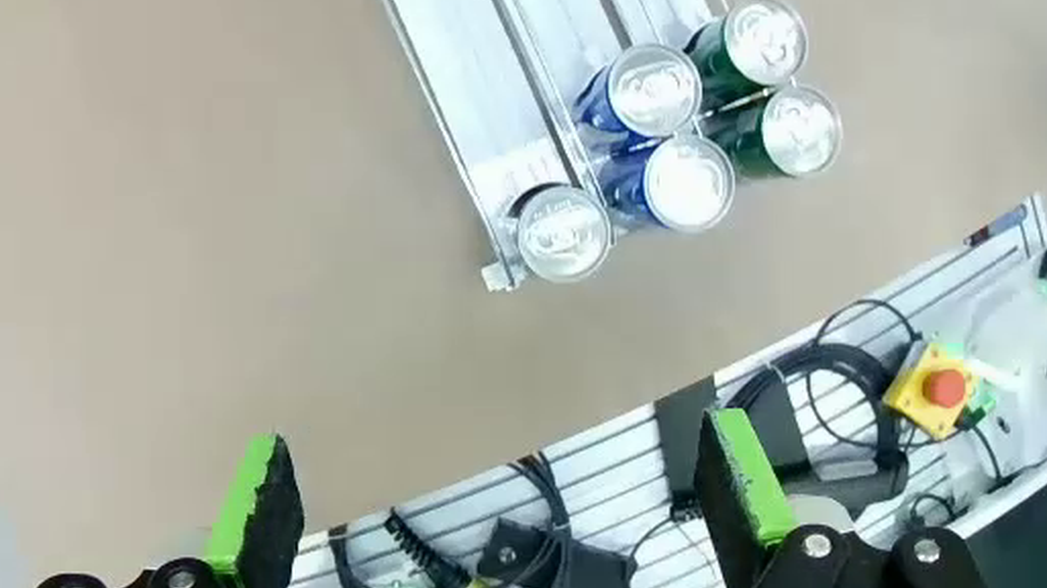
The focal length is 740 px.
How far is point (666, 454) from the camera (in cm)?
67.6
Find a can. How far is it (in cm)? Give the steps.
Location: (678, 186)
Endpoints: (655, 147), (685, 232)
Apparent span = sqrt((685 - 655)^2 + (232 - 147)^2) = 90 px
True span: about 4.8 cm
Distance from the camera = focal length * true span / apparent span = 740 * 4.8 / 90 = 39.5 cm
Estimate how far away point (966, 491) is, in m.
0.657
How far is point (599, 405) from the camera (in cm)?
53.2
